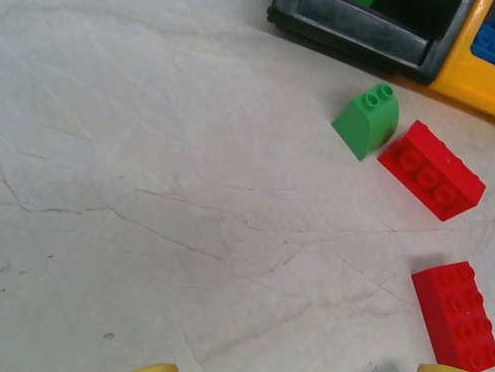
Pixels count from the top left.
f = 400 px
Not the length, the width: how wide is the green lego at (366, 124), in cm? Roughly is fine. About 4 centimeters, judging by the image.
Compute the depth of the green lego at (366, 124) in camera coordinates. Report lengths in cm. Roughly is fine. About 24 centimeters.
